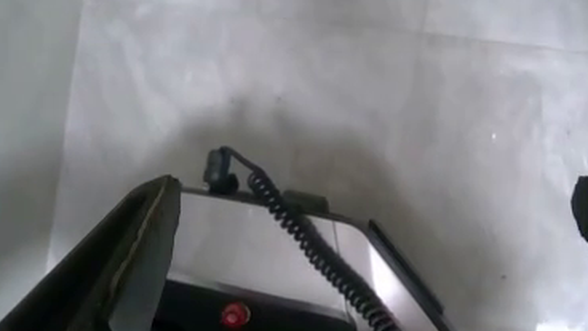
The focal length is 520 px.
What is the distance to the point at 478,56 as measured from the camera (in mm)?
717

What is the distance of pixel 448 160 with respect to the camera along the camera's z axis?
2.353ft

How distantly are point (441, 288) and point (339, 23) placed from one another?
1.355 feet

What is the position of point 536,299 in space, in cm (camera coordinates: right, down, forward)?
(33.3, 18.4, 68.4)

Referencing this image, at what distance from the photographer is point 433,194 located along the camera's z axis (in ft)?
2.366

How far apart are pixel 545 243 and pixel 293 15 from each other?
0.492 meters

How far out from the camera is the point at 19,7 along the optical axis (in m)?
0.773

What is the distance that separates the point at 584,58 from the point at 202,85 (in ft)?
1.824

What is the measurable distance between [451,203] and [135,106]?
0.526 m

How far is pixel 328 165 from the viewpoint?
77.5 centimetres

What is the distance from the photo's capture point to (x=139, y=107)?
0.882 meters

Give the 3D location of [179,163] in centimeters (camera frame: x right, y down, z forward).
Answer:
(-17.9, -0.2, 85.5)

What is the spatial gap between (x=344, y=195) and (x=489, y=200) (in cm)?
20.5

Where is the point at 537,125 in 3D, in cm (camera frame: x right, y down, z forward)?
(32.8, -5.4, 68.3)

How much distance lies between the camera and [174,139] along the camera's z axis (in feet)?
2.828

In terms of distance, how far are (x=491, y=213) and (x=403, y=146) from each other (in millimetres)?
154

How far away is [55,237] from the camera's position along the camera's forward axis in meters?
0.917

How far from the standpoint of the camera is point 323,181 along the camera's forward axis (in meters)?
0.775
